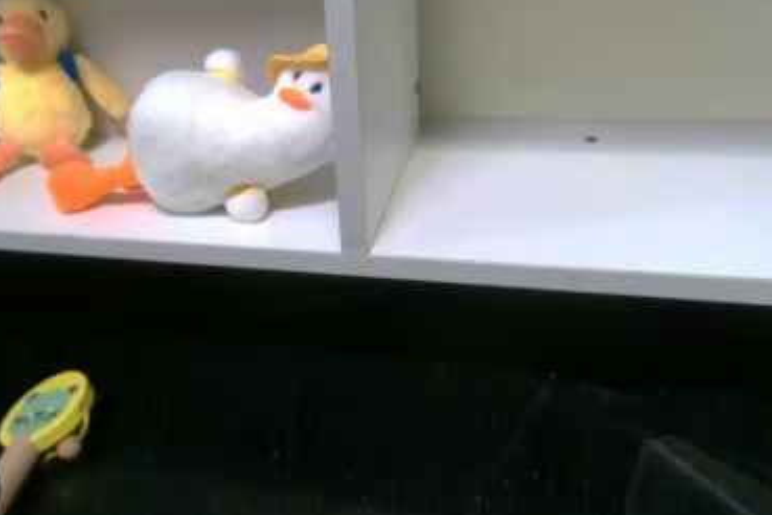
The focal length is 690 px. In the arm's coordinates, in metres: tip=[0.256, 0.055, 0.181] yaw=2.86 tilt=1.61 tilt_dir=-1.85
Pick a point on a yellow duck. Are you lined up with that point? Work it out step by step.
Yellow duck: pixel (38, 82)
Spot straight below the gripper: below the picture
Offset right in the picture ≈ -0.199 m
Offset up in the picture ≈ 0.370 m
Picture right, in the arm's axes = (cos(yaw), sin(yaw)) = (cos(2.86), sin(2.86)) = (-0.961, 0.278)
Picture up, in the arm's axes = (-sin(yaw), cos(yaw)) = (-0.278, -0.961)
Move = offset right · picture right + offset up · picture up = -0.199 · (-0.961, 0.278) + 0.370 · (-0.278, -0.961) = (0.088, -0.411) m
Goal = tip + move = (0.256, 0.055) + (0.088, -0.411) = (0.344, -0.356) m
Distance to move = √(0.088² + (-0.411)²) = 0.420 m
Lined up (within 0.02 m)? 0.420 ≥ 0.02, so no
